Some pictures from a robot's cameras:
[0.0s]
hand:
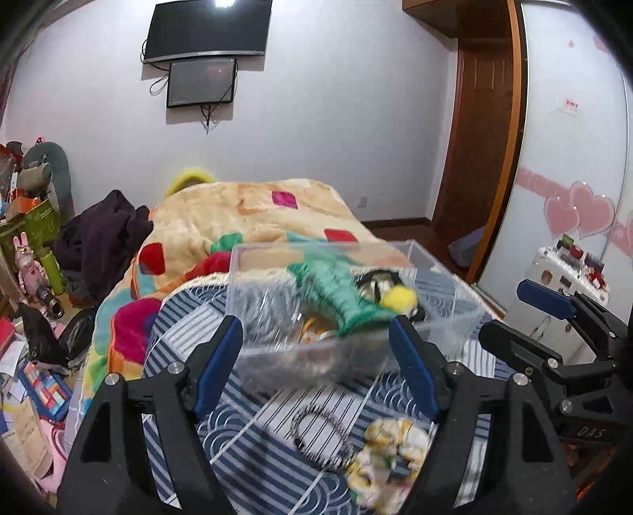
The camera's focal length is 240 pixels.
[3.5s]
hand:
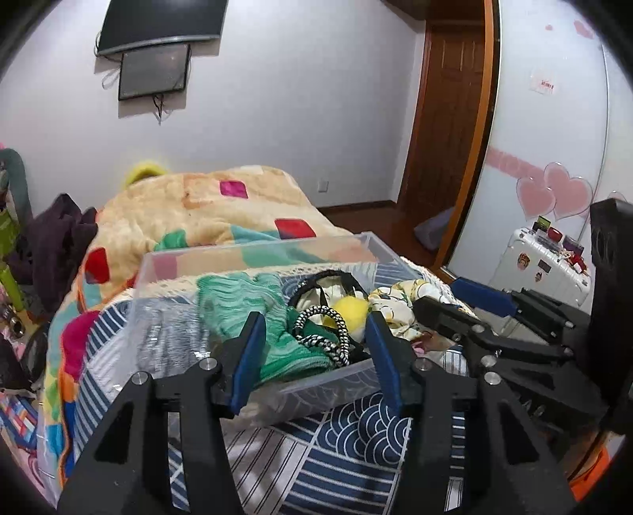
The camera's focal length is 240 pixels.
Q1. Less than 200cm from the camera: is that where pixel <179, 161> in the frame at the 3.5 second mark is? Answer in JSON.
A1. {"result": true}

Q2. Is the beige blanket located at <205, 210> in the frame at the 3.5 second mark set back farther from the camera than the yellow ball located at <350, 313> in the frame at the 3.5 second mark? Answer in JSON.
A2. {"result": true}

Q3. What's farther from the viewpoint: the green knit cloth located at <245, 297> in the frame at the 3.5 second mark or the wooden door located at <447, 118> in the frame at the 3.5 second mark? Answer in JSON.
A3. {"result": "wooden door"}

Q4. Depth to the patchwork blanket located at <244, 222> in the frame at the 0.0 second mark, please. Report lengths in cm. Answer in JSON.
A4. {"result_cm": 64.9}

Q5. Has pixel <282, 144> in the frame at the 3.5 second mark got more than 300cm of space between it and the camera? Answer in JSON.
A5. {"result": false}

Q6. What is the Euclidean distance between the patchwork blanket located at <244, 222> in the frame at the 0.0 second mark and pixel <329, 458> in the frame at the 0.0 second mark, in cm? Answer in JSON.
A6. {"result_cm": 60.3}

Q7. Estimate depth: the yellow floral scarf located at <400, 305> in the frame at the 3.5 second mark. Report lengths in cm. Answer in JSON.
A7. {"result_cm": 16.6}

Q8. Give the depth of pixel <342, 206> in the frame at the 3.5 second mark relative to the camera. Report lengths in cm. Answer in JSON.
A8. {"result_cm": 207.5}

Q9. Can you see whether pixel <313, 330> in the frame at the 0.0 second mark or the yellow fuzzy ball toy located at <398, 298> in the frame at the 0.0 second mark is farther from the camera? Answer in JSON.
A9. {"result": "yellow fuzzy ball toy located at <398, 298> in the frame at the 0.0 second mark"}

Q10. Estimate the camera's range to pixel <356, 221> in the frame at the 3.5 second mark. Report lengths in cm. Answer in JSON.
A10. {"result_cm": 200.5}

